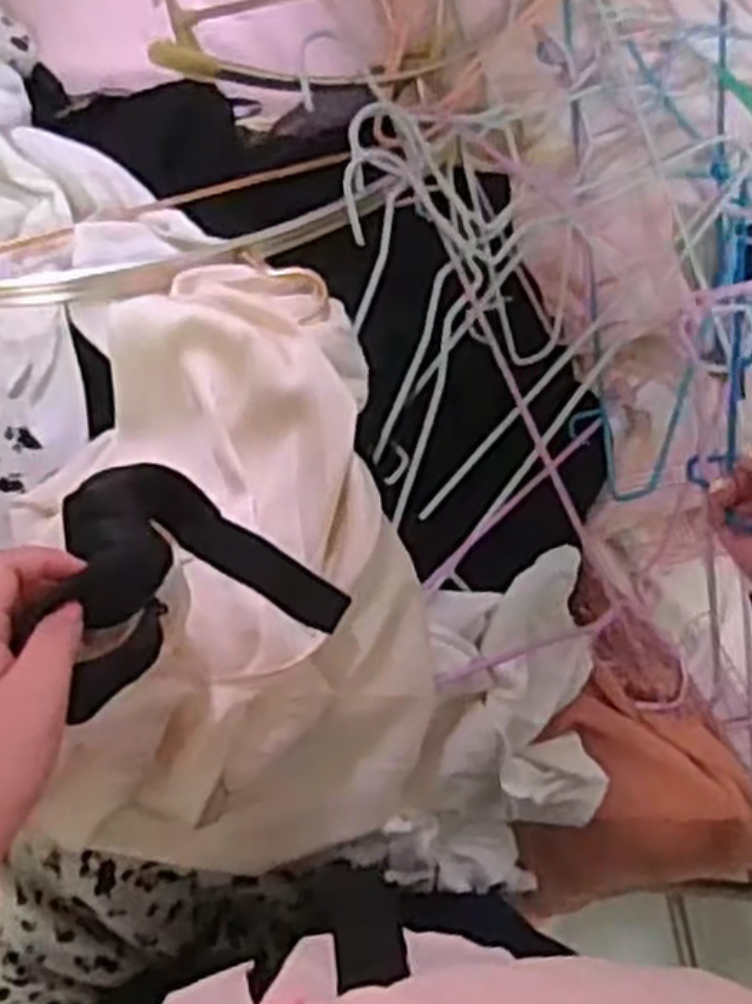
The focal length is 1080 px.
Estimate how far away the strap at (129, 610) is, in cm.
51.8
